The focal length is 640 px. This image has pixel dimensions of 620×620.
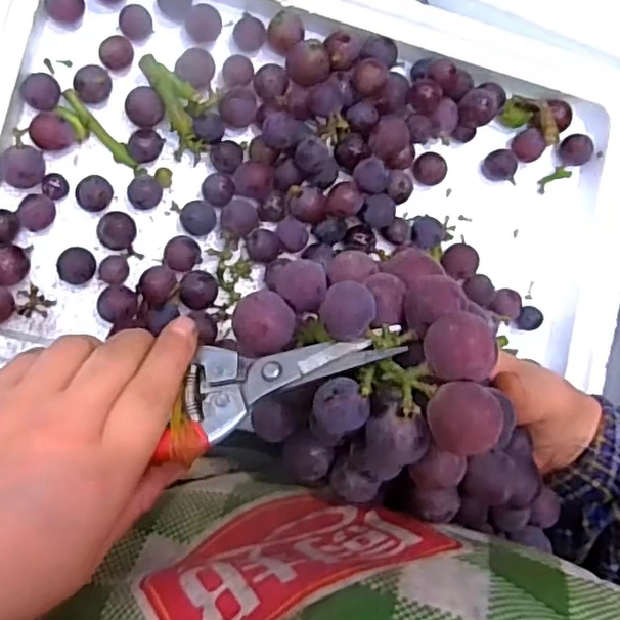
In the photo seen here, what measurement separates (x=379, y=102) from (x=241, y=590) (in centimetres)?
30.7

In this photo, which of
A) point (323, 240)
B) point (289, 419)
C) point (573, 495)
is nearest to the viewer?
point (289, 419)

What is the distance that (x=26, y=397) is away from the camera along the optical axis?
9.35 inches

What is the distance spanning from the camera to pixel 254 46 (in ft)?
1.373

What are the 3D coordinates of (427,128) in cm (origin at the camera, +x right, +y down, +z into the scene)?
(7.6, -12.4, 42.7)

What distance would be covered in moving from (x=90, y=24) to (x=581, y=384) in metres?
0.408

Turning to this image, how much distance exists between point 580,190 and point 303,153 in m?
0.210

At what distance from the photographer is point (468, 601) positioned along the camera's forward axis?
24.0 cm

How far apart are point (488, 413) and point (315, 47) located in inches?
10.77

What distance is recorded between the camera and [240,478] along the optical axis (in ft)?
1.111

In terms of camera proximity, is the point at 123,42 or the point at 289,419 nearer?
the point at 289,419

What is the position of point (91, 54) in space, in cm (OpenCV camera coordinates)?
(-14.5, -16.9, 39.9)

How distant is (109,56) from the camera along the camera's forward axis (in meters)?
0.387

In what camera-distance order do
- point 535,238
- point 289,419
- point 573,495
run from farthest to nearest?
point 535,238 → point 573,495 → point 289,419

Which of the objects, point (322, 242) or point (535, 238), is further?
point (535, 238)

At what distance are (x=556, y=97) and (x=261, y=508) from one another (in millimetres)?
349

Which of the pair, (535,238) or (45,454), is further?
(535,238)

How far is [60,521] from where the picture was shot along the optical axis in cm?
21.8

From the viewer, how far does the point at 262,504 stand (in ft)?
1.044

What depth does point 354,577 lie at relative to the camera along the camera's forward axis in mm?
248

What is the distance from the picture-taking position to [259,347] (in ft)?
0.919

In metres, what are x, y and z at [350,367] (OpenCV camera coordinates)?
(0.015, 0.021, 0.263)
